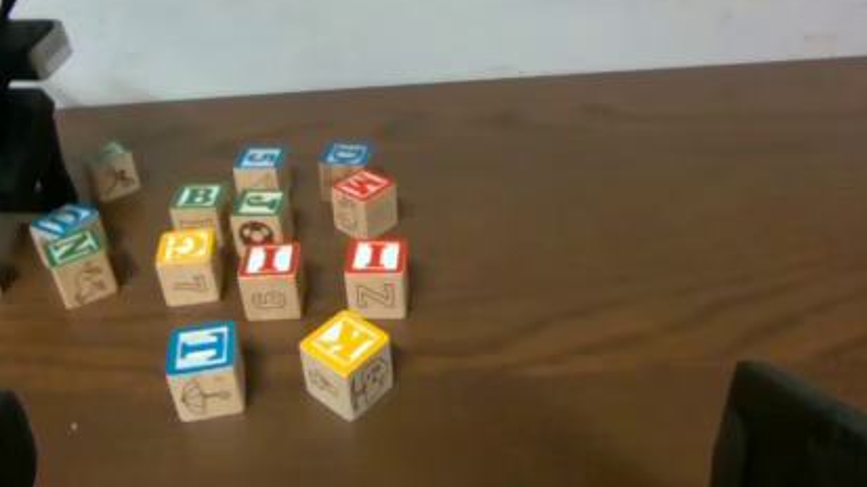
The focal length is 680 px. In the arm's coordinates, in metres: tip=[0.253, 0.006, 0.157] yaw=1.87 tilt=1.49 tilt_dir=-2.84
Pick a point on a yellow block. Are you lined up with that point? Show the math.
Yellow block: pixel (347, 341)
Going straight down, the gripper lands: below the image
Gap right in the image: about -0.016 m
Gap up in the image: about 0.168 m
Image right, in the arm's axes = (cos(yaw), sin(yaw)) = (cos(1.87), sin(1.87)) = (-0.295, 0.956)
Image up, in the arm's axes = (-sin(yaw), cos(yaw)) = (-0.956, -0.295)
Move = gap right * image right + gap up * image up = -0.016 * (-0.295, 0.956) + 0.168 * (-0.956, -0.295) = (-0.156, -0.065) m
New position = tip + move = (0.253, 0.006) + (-0.156, -0.065) = (0.097, -0.059) m
Length of the move = sqrt((-0.156)^2 + (-0.065)^2) = 0.169 m
Lined up (within 0.02 m)? 0.169 >= 0.02, so no
